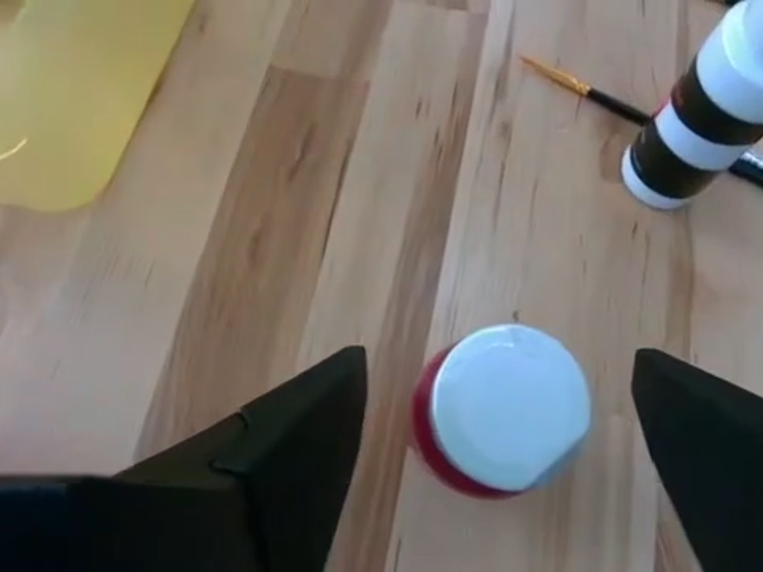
[request] Imagine arms parked at each side of the frame. Which arm, left or right, would need to stretch more to reach the round white cap located at [511, 396]?
[A] left
[B] right
[reply] [A] left
[request] With the camera turning rightward, would whatever is at the centre of the current view leave the shot later or earlier than the translucent yellow tray located at [53, 62]?
[A] earlier
[B] later
[reply] [B] later
[request] Would a person facing the camera need to reach to their right to get the translucent yellow tray located at [53, 62]?
[A] yes
[B] no
[reply] [A] yes
